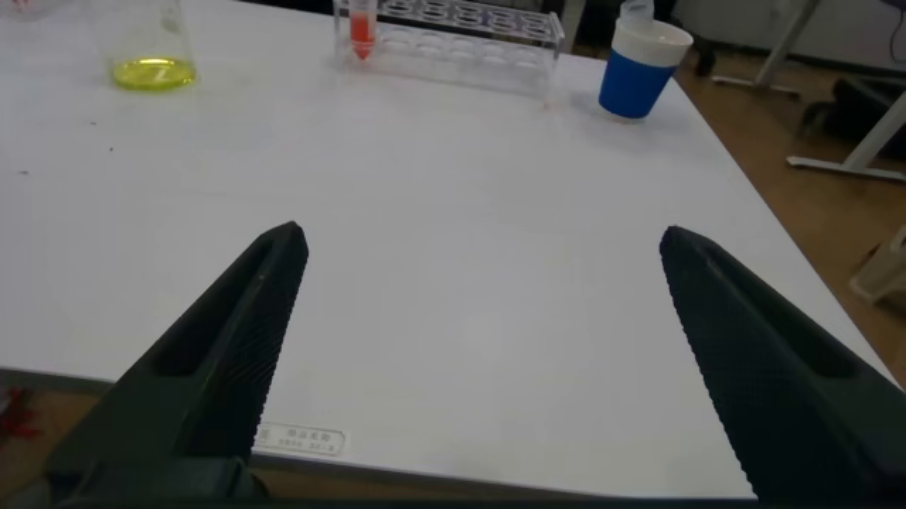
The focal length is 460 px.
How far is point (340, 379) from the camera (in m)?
0.242
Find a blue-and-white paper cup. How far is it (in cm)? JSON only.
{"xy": [649, 47], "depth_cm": 44.8}
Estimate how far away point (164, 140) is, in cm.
37.5
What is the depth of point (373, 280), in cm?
29.5
